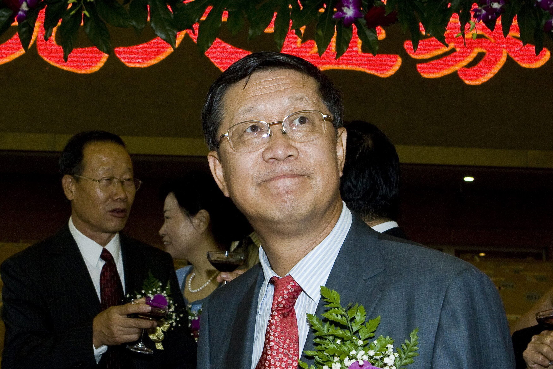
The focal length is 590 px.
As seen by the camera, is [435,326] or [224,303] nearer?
[435,326]

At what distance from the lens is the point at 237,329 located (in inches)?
62.4

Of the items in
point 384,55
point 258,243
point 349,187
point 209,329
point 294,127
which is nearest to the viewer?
point 294,127

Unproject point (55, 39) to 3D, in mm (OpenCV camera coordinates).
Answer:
(-2539, -1662, 6766)

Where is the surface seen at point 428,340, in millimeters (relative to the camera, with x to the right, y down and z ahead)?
(301, 309, 1163)

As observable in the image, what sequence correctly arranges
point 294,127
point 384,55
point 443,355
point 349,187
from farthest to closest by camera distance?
point 384,55
point 349,187
point 294,127
point 443,355

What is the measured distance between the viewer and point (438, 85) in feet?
26.3

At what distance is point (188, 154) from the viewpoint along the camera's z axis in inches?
321

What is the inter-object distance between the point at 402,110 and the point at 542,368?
649cm

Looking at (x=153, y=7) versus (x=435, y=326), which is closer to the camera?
(x=435, y=326)

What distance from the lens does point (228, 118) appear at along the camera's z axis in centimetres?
153

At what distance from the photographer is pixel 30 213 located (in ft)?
33.4

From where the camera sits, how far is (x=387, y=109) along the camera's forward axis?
26.7 feet

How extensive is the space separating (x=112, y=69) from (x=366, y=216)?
6574 mm

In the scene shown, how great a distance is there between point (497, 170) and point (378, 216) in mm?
6964

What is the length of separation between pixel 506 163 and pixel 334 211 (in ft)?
24.1

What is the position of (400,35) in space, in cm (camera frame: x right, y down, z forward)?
(164, -198, 780)

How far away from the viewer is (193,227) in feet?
11.4

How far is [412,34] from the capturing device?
60.8 inches

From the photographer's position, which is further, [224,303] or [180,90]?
[180,90]

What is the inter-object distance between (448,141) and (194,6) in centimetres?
718

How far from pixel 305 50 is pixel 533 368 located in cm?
568

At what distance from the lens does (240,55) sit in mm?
7539
